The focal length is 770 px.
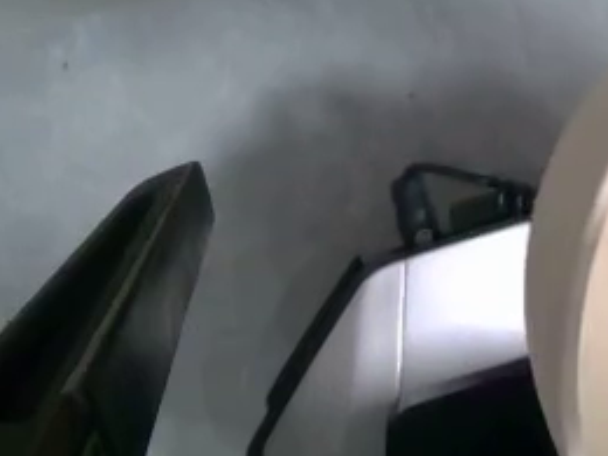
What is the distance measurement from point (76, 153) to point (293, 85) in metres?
0.20

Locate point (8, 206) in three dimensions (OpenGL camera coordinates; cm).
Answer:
(-25.4, 1.9, -72.6)

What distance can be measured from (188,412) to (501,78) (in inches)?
17.02

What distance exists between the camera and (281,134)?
717 millimetres

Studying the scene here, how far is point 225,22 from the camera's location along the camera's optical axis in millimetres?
711

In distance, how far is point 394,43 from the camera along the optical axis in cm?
70.9

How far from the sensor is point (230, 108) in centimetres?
71.6

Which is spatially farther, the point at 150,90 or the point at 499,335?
the point at 150,90

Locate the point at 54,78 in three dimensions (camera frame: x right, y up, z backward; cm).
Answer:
(-21.3, 13.2, -71.7)

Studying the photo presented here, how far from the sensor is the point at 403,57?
2.330 feet

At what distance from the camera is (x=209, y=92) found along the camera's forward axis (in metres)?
0.71

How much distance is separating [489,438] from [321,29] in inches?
15.86

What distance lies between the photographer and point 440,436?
49.7cm

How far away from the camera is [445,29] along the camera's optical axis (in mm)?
708

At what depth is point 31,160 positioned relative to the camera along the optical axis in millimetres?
722

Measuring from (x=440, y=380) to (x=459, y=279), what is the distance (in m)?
0.07

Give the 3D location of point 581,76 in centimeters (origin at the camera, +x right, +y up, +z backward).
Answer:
(27.0, 14.9, -70.7)

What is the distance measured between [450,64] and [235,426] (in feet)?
1.31

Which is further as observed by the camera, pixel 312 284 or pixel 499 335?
pixel 312 284

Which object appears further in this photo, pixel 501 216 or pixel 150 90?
pixel 150 90

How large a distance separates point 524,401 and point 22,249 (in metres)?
0.47
